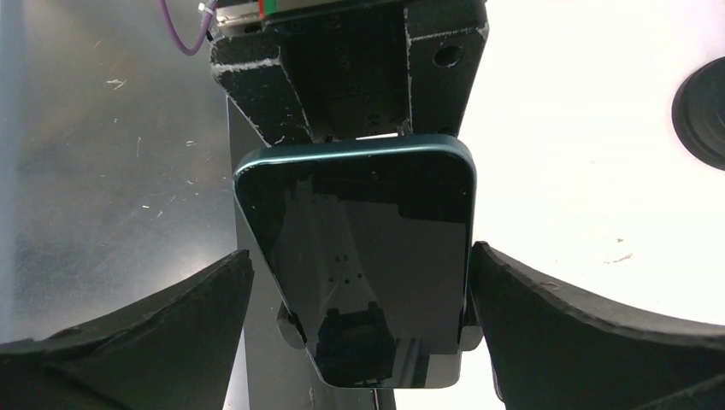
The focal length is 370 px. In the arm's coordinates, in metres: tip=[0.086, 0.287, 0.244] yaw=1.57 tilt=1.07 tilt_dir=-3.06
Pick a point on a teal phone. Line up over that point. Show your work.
Teal phone: pixel (356, 207)
Going straight down, the gripper lands at: (360, 252)
Offset right in the image ≈ 0.006 m
Offset up in the image ≈ 0.011 m
Image right, in the arm's axes = (cos(yaw), sin(yaw)) = (cos(1.57), sin(1.57)) = (0.001, 1.000)
Image up, in the arm's axes = (-sin(yaw), cos(yaw)) = (-1.000, 0.001)
Move = offset right × image right + offset up × image up = 0.006 × (0.001, 1.000) + 0.011 × (-1.000, 0.001) = (-0.011, 0.006) m
New position = tip + move = (0.086, 0.287) + (-0.011, 0.006) = (0.075, 0.293) m
Length of the move = √((-0.011)² + 0.006²) = 0.013 m
Lined up before moving (within 0.02 m)? 0.013 < 0.02, so yes
